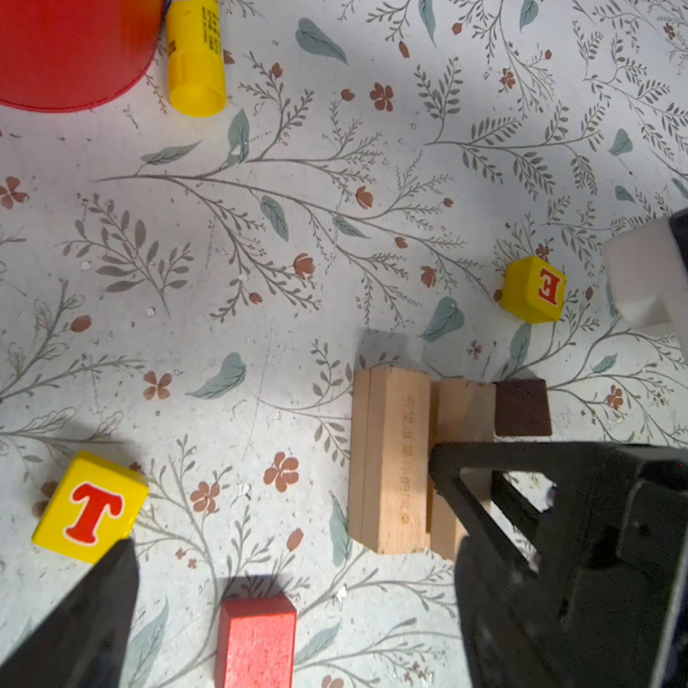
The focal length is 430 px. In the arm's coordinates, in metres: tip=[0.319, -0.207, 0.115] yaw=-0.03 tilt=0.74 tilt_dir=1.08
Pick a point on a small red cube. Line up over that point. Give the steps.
Small red cube: pixel (255, 644)
Spot straight below the gripper: (202, 484)
Error right in the picture ≈ 0.021 m
Error up in the picture ≈ -0.057 m
Picture right, in the arm's axes = (cos(yaw), sin(yaw)) = (cos(-0.03), sin(-0.03)) = (1.000, -0.030)
Picture up, in the arm's axes = (-sin(yaw), cos(yaw)) = (0.030, 1.000)
Move = error right × picture right + error up × picture up = 0.021 × (1.000, -0.030) + (-0.057) × (0.030, 1.000) = (0.019, -0.058) m
Target = tip + move = (0.319, -0.207) + (0.019, -0.058) = (0.338, -0.265) m
Distance to move = √(0.019² + (-0.058)²) = 0.061 m
Lined up already (within 0.02 m)? 0.061 ≥ 0.02, so no
